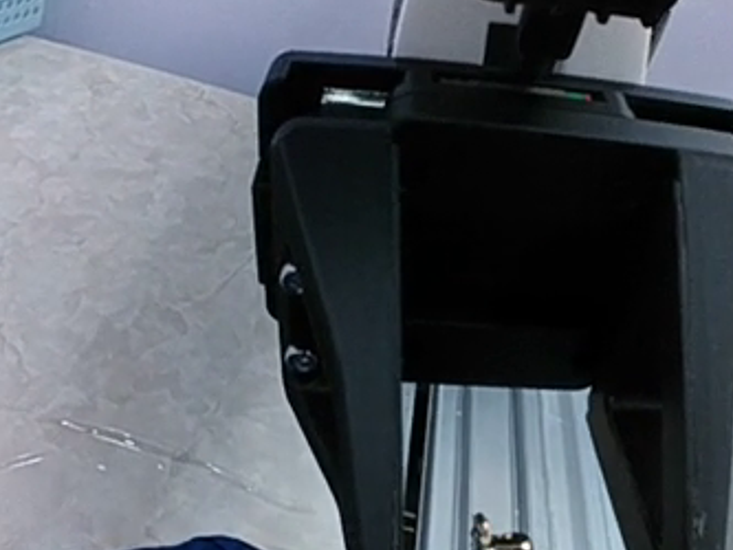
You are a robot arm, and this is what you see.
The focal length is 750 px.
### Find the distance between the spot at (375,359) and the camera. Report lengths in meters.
Depth: 0.11 meters.

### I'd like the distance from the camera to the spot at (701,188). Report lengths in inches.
Somewhere near 5 inches.

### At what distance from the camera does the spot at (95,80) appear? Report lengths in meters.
It's about 0.63 meters away.

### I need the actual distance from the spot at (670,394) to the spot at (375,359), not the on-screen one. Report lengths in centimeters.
Approximately 5 centimeters.

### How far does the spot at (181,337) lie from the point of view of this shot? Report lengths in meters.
That's 0.39 meters.

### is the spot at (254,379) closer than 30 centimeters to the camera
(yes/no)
no

